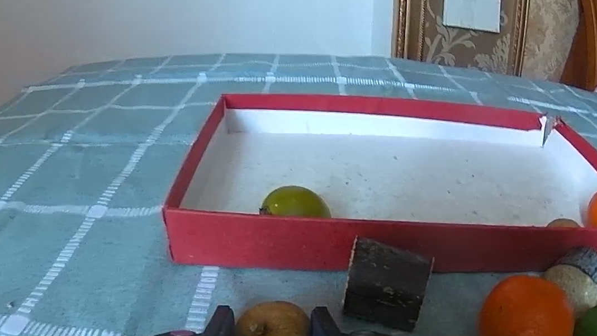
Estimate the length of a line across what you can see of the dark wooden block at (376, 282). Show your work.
True size ≈ 3.3 cm
Endpoints: (347, 275), (425, 295)
Size in pixels = √((425 − 347)² + (295 − 275)²) = 81 px
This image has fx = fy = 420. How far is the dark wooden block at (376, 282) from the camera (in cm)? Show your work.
Depth = focal length × true size / size in pixels = 420 × 3.3 / 81 = 17.1 cm
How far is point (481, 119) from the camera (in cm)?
34.5
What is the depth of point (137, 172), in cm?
30.2
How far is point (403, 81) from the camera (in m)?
0.532
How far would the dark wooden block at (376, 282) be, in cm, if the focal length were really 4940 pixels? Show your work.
Depth = focal length × true size / size in pixels = 4940 × 3.3 / 81 = 201.3 cm
